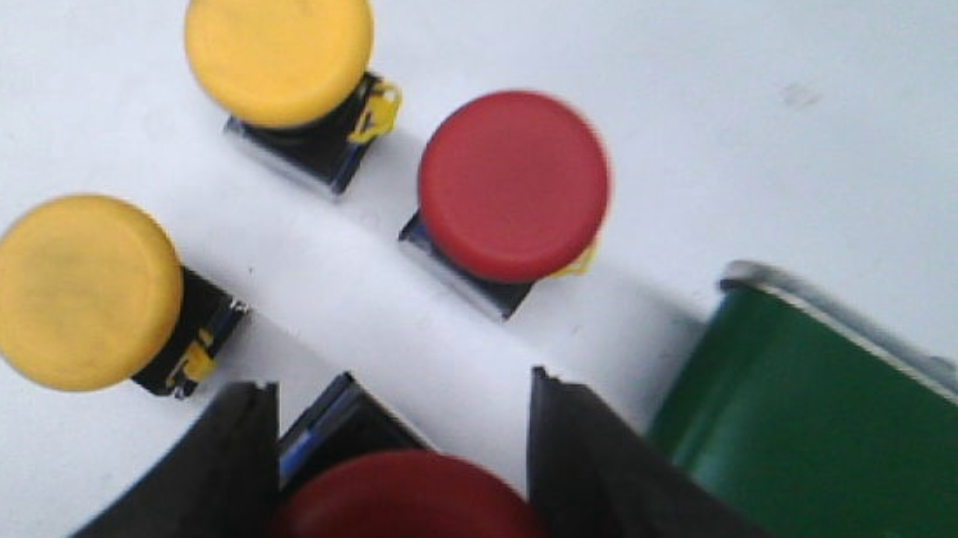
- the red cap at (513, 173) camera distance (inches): 6.8
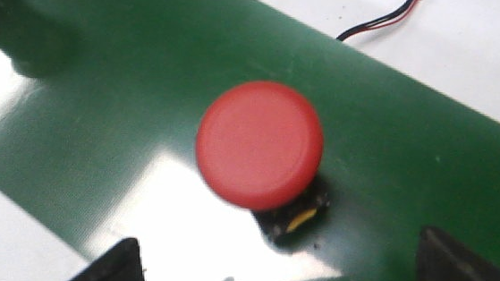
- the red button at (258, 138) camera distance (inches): 5.0
